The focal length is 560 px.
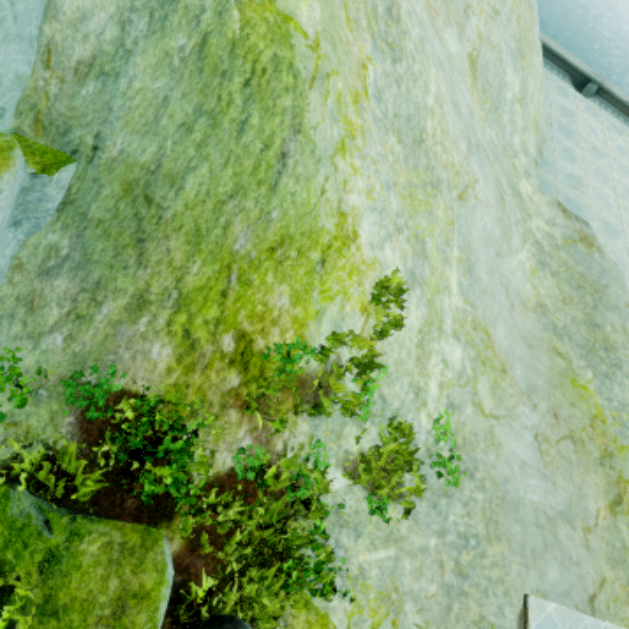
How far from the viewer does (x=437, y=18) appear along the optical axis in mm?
12093

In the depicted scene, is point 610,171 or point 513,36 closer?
point 513,36

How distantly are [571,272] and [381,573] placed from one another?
31.9ft

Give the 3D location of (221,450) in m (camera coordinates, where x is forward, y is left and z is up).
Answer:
(7.24, 1.08, -1.63)

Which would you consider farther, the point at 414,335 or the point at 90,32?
the point at 414,335

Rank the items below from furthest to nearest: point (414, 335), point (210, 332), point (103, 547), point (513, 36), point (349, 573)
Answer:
point (513, 36) → point (414, 335) → point (349, 573) → point (210, 332) → point (103, 547)

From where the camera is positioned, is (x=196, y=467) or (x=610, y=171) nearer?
(x=196, y=467)

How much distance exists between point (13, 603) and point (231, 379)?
2895mm

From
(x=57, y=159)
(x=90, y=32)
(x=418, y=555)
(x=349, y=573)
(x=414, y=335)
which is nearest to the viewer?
(x=90, y=32)

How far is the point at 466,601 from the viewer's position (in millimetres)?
8188

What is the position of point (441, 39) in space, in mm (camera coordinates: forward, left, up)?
(11600, -2770, 5969)

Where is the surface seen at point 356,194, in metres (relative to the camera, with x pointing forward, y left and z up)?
(7.29, -0.59, 1.58)

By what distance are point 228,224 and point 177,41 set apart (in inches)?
73.7

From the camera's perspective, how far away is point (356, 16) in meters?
7.30

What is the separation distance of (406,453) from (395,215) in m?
3.60

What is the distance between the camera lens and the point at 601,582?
934 centimetres

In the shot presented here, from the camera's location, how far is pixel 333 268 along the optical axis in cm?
732

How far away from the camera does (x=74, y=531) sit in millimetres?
5934

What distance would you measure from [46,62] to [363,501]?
6443 mm

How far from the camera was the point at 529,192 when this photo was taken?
50.5 feet

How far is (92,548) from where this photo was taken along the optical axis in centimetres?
584

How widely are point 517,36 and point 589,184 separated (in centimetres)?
580

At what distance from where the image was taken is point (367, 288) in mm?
7963
